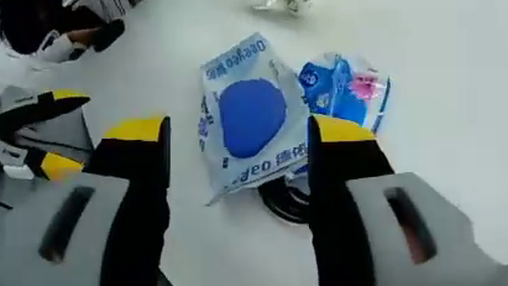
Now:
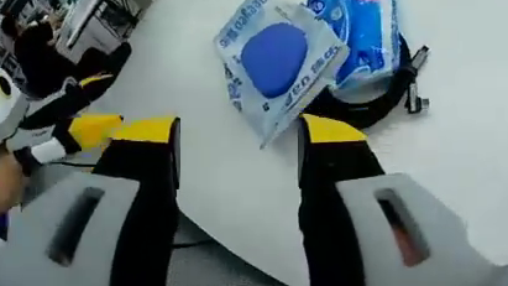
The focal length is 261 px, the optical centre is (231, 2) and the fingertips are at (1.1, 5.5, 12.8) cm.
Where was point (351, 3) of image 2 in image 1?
[342, 93]
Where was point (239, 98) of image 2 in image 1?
[205, 137]
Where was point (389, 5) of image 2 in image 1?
[376, 113]
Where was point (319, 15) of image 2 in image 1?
[307, 93]
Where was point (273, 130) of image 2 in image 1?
[223, 193]
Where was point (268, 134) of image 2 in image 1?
[217, 195]
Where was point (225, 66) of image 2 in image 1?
[204, 98]
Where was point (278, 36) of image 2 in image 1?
[261, 95]
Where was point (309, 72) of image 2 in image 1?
[273, 158]
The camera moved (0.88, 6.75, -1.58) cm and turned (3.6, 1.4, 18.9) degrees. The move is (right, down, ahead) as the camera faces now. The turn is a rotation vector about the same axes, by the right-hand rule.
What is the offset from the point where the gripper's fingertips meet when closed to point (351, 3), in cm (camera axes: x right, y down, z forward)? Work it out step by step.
In image 1: (342, 93)
Lens distortion: too large to triangulate
Depth ≈ 25.0 cm
Right of the camera ≈ 12.4 cm
Down from the camera ≈ 0.1 cm
Offset = (right, down, depth) - fingertips = (12.4, 0.1, 25.0) - (1.1, 5.5, 12.8) = (11.3, -5.4, 12.2) cm
If I closed now, would that point be between the fingertips? no
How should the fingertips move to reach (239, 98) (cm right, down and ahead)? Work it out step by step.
In image 1: (205, 137)
Lens distortion: too large to triangulate
Depth ≈ 28.1 cm
Right of the camera ≈ 0.8 cm
Down from the camera ≈ 10.9 cm
Offset = (right, down, depth) - fingertips = (0.8, 10.9, 28.1) - (1.1, 5.5, 12.8) = (-0.3, 5.4, 15.3) cm
If I closed now, would that point be between the fingertips? no
